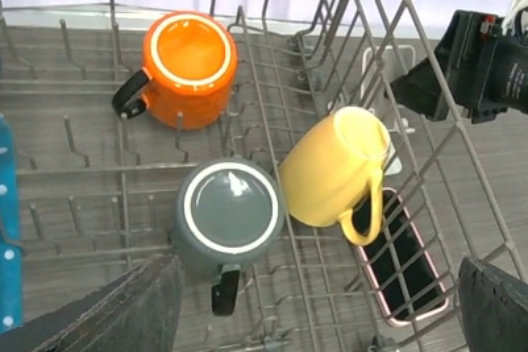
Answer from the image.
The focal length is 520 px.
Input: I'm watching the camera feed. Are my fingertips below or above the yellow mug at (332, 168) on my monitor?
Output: below
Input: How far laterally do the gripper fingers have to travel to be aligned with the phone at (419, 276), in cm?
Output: right by 10.0
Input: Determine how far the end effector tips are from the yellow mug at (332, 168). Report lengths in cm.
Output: 29.4
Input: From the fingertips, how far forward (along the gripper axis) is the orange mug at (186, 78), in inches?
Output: 11.6
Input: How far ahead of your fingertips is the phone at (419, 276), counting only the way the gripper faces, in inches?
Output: 8.4
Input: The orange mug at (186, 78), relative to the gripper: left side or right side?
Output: left
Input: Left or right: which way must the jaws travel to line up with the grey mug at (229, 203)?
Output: left
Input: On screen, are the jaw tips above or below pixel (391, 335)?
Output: above
